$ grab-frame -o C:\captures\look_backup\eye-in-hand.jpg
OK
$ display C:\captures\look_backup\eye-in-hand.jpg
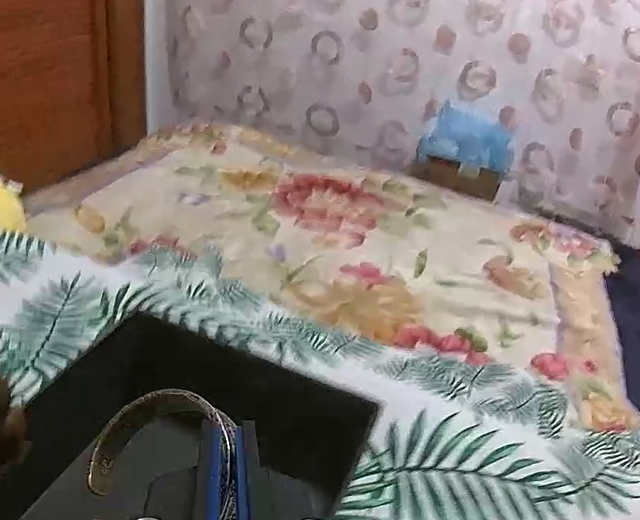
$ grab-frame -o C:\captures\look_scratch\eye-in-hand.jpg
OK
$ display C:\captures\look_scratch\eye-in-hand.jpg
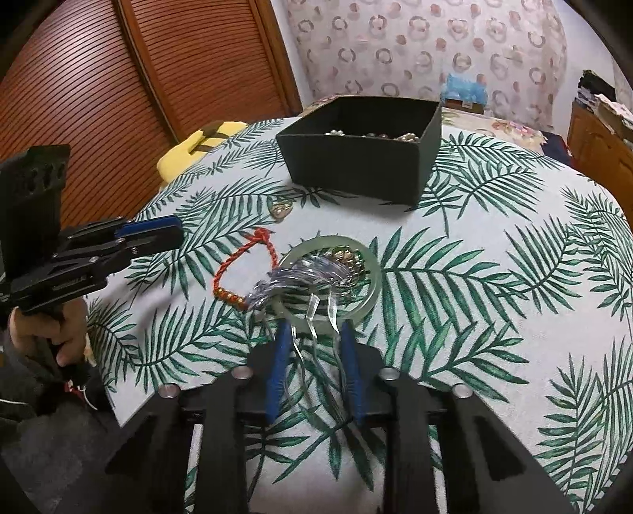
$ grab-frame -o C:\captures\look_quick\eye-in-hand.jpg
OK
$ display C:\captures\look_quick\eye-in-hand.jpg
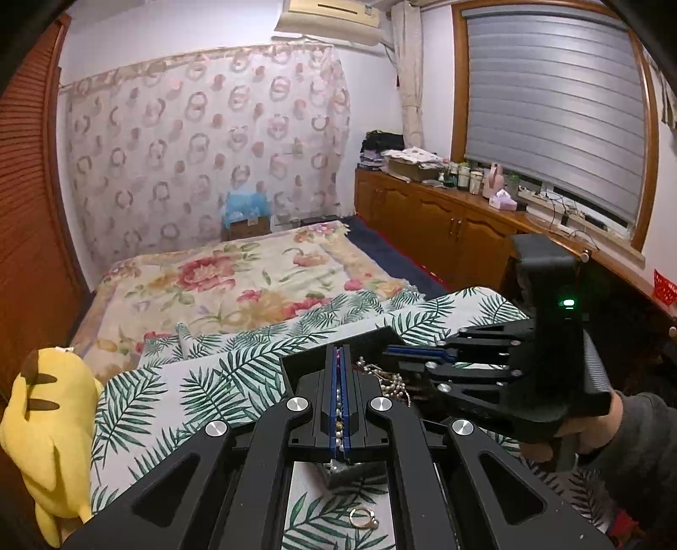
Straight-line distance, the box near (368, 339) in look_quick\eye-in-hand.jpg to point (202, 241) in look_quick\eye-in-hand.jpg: 77 inches.
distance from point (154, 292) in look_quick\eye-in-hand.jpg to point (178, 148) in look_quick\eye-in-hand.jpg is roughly 48 inches
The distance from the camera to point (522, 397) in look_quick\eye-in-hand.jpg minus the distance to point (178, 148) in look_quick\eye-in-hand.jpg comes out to -51 inches.
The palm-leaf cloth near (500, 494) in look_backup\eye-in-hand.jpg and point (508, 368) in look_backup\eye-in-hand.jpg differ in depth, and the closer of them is the palm-leaf cloth near (500, 494) in look_backup\eye-in-hand.jpg.
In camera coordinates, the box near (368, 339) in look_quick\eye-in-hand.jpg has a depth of 11 inches.
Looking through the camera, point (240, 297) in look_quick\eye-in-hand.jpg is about 35 inches away.
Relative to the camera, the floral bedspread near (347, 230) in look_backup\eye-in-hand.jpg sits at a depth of 41 inches.
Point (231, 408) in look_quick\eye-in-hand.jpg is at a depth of 10 inches.
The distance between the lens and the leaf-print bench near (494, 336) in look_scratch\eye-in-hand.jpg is 4 inches.
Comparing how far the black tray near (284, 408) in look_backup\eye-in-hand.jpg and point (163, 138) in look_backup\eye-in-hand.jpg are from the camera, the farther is point (163, 138) in look_backup\eye-in-hand.jpg.
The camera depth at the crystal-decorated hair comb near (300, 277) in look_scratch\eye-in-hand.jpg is 6 inches.
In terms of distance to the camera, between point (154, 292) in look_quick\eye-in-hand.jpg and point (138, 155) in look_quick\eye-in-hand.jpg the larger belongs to point (138, 155) in look_quick\eye-in-hand.jpg.
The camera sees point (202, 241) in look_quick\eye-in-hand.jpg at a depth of 72 inches.
